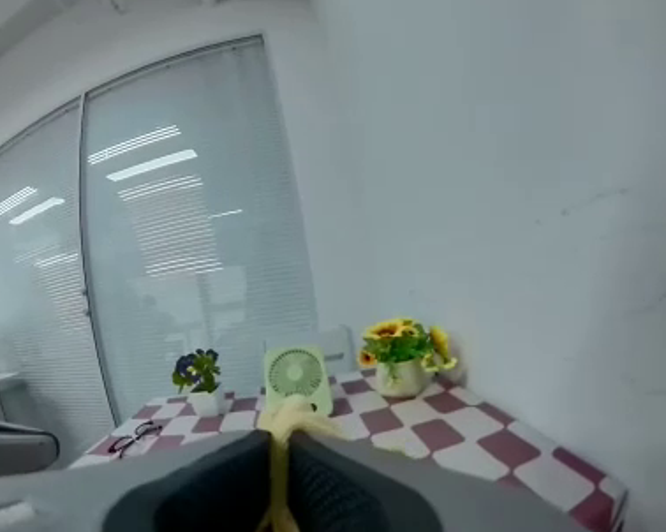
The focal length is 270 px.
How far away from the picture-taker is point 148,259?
100.8cm

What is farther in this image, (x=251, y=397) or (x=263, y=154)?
(x=263, y=154)

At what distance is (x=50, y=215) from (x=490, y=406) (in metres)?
1.950

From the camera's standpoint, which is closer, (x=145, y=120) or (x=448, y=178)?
(x=448, y=178)

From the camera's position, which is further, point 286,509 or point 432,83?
point 432,83

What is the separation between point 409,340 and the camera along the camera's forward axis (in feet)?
1.720

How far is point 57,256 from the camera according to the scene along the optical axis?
936mm

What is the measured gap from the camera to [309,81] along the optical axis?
1.159m

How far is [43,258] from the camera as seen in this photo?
92.0cm

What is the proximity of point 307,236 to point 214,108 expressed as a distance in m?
0.794

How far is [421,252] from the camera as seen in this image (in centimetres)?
67.9

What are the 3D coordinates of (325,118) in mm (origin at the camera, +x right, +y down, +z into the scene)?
(-18, -661, 1143)

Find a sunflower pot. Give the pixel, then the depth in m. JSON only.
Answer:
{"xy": [404, 351], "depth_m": 0.519}

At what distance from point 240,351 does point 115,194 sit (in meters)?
0.984

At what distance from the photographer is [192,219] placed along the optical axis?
105.2cm

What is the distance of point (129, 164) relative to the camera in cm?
104.0

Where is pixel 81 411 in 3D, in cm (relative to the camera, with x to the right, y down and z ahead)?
(-129.8, 74.6, 87.5)

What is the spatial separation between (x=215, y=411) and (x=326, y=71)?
145.4cm

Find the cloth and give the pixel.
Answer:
[272, 529]
